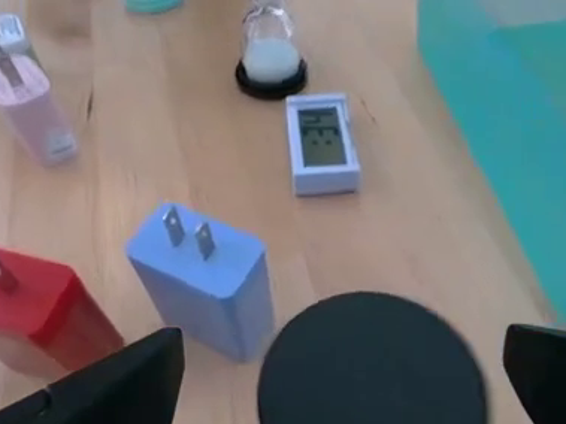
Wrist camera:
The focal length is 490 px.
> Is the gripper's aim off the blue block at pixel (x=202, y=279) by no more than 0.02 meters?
No
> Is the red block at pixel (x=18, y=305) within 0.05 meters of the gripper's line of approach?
No
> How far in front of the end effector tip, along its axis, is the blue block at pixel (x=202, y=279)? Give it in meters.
0.057
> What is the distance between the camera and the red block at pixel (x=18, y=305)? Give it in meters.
0.160
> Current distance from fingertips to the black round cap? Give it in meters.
0.018
